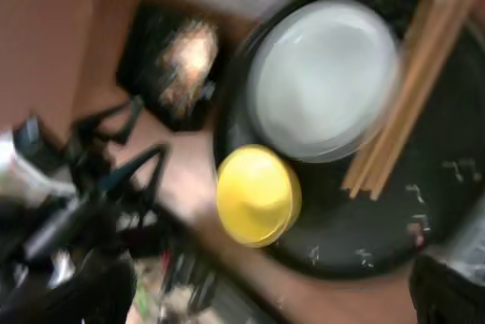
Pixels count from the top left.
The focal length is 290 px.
Prompt: Would the hand remain short of the bowl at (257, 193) following a 700 mm forward move along its axis? (yes/no)
Response: no

Prompt: Sideways move to line up with the bowl, please. Give it in mm.
Response: 22 left

